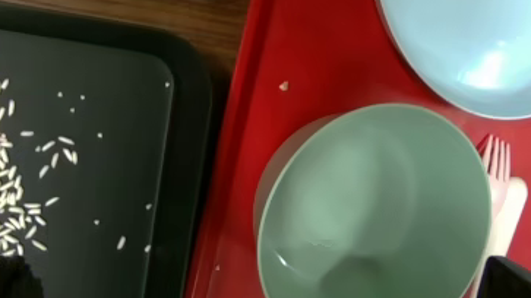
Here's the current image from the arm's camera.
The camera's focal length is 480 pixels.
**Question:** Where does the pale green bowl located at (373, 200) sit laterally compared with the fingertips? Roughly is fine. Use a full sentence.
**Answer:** Seen from the wrist camera, the pale green bowl located at (373, 200) is offset from the fingertips by 6 cm to the right.

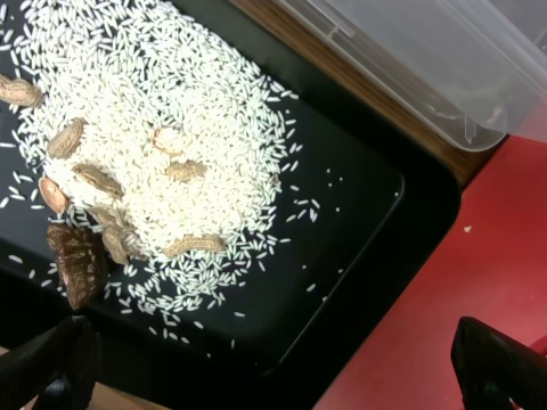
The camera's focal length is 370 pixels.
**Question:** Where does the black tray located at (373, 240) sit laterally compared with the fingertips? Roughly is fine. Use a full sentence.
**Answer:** Seen from the wrist camera, the black tray located at (373, 240) is offset from the fingertips by 6 cm to the right.

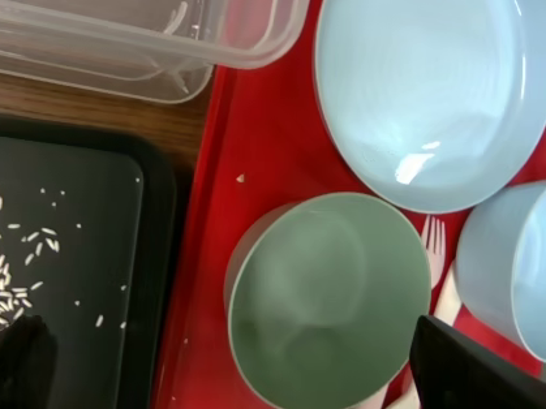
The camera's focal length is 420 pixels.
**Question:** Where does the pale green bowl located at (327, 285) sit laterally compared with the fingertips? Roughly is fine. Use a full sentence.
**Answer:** Seen from the wrist camera, the pale green bowl located at (327, 285) is offset from the fingertips by 6 cm to the right.

